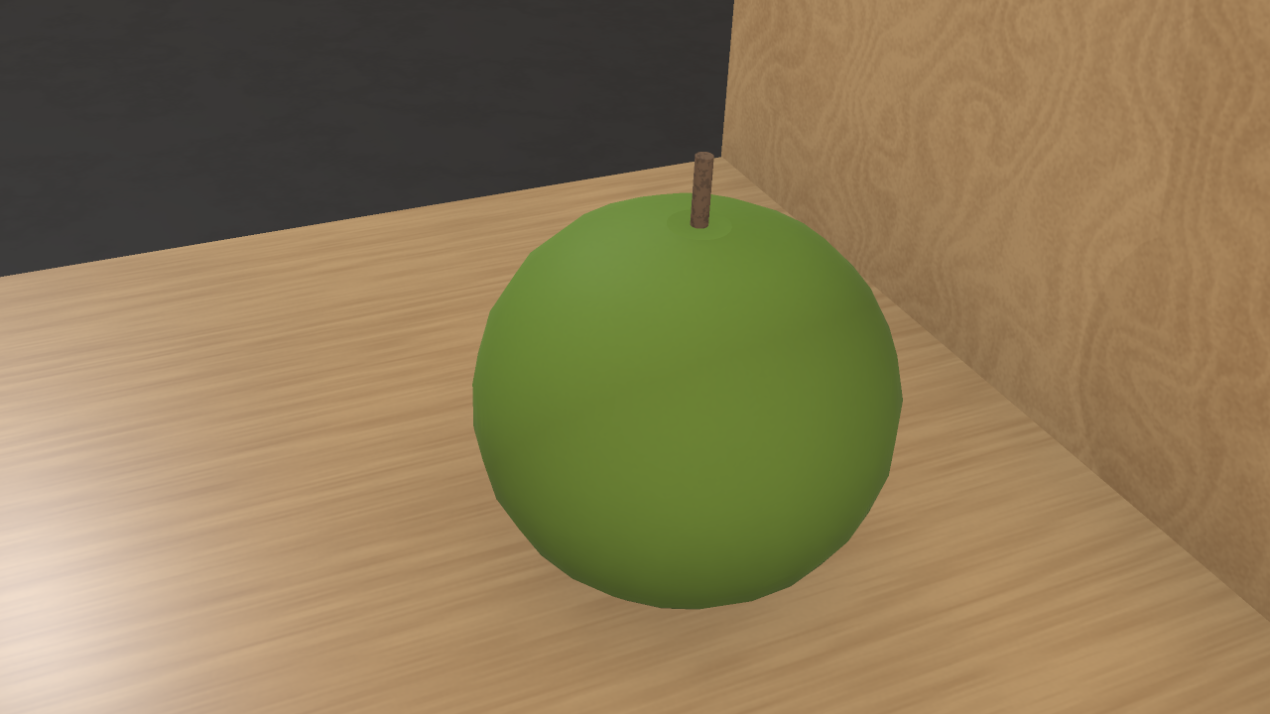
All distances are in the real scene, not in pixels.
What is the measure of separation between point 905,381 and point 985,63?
6.0 cm

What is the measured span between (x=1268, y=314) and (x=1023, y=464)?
5.4 cm

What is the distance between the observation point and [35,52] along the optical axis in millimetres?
1126

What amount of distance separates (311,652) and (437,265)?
112 millimetres

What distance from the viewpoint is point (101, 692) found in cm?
19.0

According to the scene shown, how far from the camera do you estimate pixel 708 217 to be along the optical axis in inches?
7.42

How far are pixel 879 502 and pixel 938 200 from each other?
0.217ft

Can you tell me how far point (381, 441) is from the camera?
9.46 inches

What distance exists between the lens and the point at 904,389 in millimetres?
261

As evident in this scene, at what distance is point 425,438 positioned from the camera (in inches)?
9.51

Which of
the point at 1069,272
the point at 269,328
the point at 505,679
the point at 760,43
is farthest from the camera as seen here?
the point at 760,43

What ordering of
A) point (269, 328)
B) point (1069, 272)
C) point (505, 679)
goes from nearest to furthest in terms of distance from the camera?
point (505, 679), point (1069, 272), point (269, 328)

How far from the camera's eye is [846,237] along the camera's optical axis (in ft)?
0.980

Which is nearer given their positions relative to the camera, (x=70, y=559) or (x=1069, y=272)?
(x=70, y=559)

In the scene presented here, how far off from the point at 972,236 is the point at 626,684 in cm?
11.3

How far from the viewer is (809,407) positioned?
17.8 cm

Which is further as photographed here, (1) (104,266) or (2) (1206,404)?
(1) (104,266)

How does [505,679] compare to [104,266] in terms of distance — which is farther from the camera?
[104,266]

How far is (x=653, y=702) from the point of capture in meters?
0.193

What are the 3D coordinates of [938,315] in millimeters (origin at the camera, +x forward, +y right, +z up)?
(274, 59, 8)

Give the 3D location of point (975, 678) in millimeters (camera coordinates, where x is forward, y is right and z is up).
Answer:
(200, 48, -46)

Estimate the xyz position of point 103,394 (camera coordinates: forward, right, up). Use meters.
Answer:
(0.248, -0.094, -0.007)
